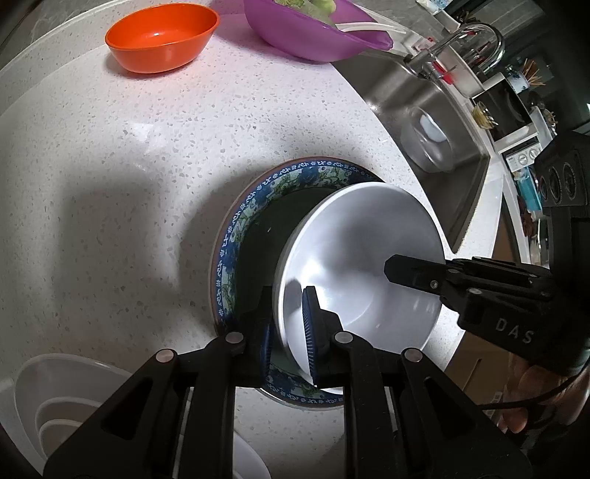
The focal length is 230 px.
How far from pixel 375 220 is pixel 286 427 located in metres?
0.17

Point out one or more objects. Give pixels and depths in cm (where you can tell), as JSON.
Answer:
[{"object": "blue-patterned plate", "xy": [236, 235], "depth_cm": 11.9}, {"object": "clear glass bowl", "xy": [427, 144]}, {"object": "purple bowl", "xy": [316, 33]}, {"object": "orange bowl", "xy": [162, 37]}, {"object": "white bowl", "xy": [368, 258], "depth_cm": 14.9}, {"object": "faucet", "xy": [498, 53]}]

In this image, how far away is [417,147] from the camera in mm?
703

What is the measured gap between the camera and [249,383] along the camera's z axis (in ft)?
0.21

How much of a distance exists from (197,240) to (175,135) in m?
0.09

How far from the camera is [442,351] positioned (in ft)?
0.73

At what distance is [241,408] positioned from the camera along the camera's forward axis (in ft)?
0.42

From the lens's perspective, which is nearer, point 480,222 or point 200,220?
point 200,220

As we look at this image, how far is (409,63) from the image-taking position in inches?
19.05

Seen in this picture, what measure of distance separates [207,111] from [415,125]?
866 mm

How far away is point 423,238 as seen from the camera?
0.14 meters

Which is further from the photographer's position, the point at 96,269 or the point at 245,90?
the point at 245,90

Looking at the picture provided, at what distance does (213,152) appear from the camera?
0.16 meters

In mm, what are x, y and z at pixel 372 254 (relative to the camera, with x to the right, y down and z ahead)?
(56, 9, 148)

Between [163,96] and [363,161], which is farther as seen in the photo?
[363,161]

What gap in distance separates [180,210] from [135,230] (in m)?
0.04

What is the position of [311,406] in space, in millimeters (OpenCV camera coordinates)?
(11, 88, 97)

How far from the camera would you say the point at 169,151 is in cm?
14.3
